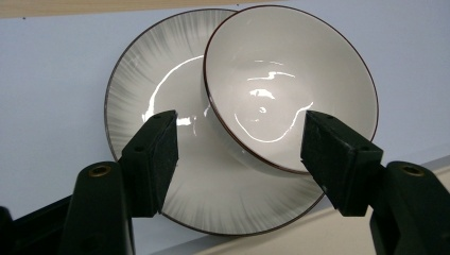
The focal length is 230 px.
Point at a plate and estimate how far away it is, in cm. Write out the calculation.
Pixel: (227, 199)
Endpoints: (147, 30), (247, 234)
Apparent span = sqrt((247 - 147)^2 + (234 - 30)^2) = 227 px
Physical span: about 16.6 cm
Depth = focal length * physical span / apparent span = 230 * 16.6 / 227 = 16.8 cm
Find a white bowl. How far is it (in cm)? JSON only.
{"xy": [284, 67], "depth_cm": 18.1}
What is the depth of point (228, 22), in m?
0.143
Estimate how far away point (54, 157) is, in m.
0.165
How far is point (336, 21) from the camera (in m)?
0.266
